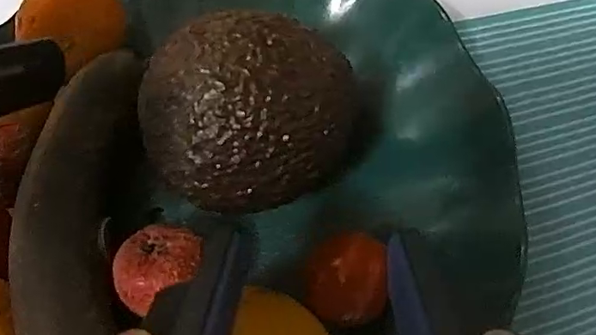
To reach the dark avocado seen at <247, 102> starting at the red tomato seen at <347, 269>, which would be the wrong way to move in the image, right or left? right
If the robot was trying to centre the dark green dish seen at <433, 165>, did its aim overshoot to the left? yes
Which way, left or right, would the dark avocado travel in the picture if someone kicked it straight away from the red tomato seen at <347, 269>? left
